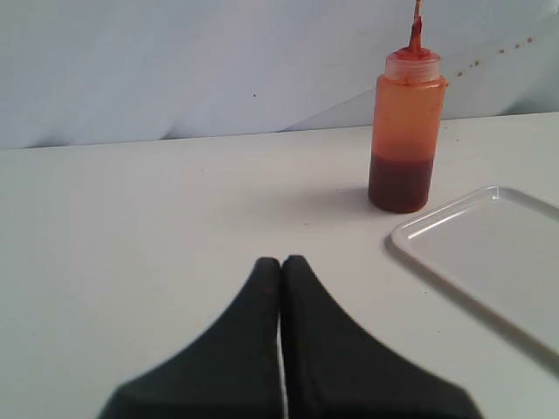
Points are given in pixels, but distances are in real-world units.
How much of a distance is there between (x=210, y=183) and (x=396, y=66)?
27.2 centimetres

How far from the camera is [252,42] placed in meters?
0.623

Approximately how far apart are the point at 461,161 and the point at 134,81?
1.582 ft

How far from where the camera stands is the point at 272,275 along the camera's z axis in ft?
0.354

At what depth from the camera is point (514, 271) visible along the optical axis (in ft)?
1.306

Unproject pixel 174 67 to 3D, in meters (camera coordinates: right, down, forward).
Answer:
(-0.151, -0.179, 0.629)

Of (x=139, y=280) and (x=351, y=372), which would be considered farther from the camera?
(x=139, y=280)

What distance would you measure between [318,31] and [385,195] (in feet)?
0.923

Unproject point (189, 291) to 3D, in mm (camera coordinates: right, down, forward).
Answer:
(-80, 91, 389)

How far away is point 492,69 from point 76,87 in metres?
0.645

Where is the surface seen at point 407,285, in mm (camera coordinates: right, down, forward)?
(116, 86, 386)

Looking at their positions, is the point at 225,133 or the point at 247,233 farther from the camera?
the point at 225,133

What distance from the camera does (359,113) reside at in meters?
0.712

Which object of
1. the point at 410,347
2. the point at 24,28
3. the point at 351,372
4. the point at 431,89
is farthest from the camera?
the point at 24,28

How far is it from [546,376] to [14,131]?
71.7 cm

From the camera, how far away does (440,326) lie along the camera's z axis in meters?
0.345

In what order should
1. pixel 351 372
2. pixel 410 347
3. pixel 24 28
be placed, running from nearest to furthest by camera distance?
1. pixel 351 372
2. pixel 410 347
3. pixel 24 28

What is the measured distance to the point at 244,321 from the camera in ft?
0.272

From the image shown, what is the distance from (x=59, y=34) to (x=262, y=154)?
12.46 inches

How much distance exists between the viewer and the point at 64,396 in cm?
30.5

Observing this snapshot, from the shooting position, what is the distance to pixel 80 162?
2.058ft

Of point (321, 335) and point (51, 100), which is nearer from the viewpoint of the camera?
point (321, 335)

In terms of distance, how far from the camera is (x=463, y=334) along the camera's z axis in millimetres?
337
